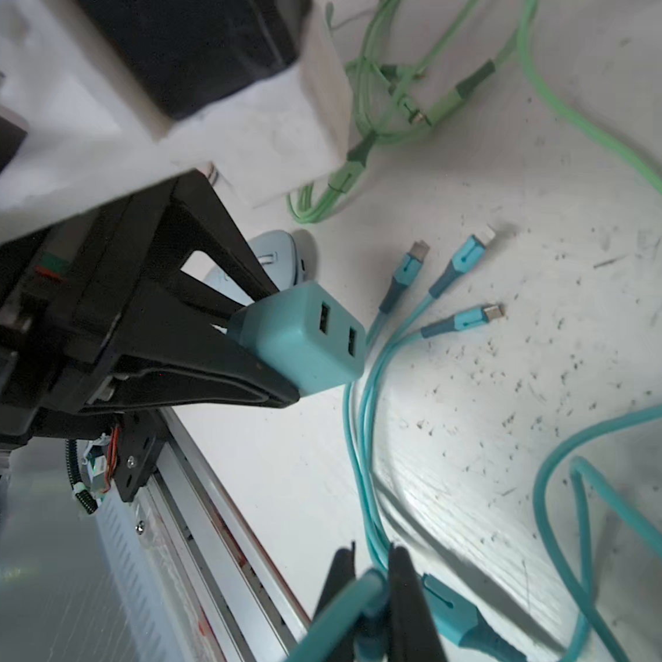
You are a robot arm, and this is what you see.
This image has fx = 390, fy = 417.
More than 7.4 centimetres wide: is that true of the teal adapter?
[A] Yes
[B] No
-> B
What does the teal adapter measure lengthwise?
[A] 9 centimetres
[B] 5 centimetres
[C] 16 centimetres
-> B
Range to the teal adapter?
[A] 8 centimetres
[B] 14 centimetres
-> B
